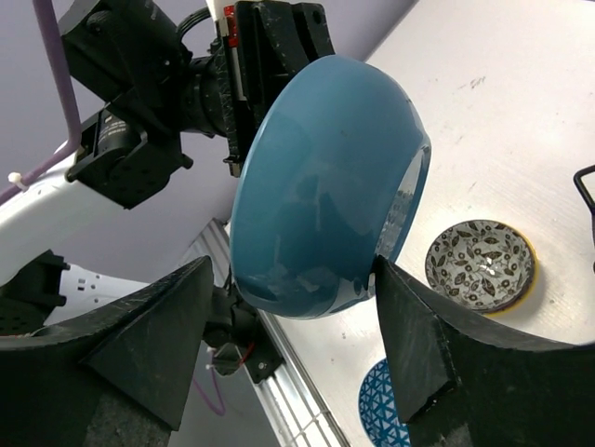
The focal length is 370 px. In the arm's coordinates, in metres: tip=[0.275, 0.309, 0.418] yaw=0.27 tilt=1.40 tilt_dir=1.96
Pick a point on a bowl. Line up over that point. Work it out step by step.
Bowl: pixel (336, 169)
Going straight down, the gripper lands at: (291, 267)
Offset right in the image ≈ 0.038 m
Offset up in the image ≈ 0.016 m
Image right, in the arm's axes = (cos(yaw), sin(yaw)) = (cos(0.27), sin(0.27)) = (0.964, 0.267)
Image up, in the arm's axes = (-sin(yaw), cos(yaw)) = (-0.267, 0.964)
Move = offset right × image right + offset up × image up = 0.038 × (0.964, 0.267) + 0.016 × (-0.267, 0.964) = (0.032, 0.026) m
New position = tip + move = (0.275, 0.309) + (0.032, 0.026) = (0.307, 0.335) m
Length of the move = √(0.032² + 0.026²) = 0.041 m
Lined up before moving (within 0.02 m)? 0.041 ≥ 0.02, so no
